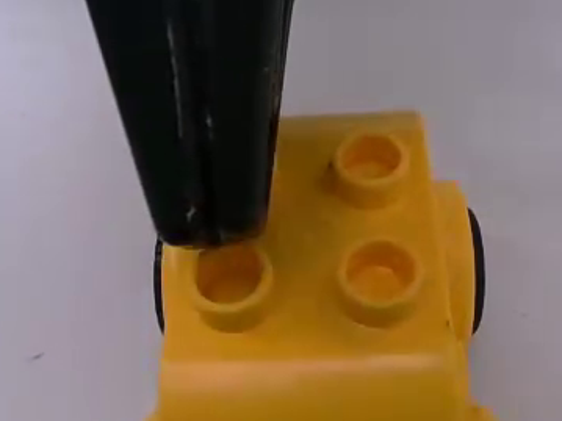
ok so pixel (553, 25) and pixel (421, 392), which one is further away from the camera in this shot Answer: Pixel (553, 25)
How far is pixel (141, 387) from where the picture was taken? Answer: Around 0.124 m
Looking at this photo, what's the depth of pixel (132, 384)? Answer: Around 0.124 m
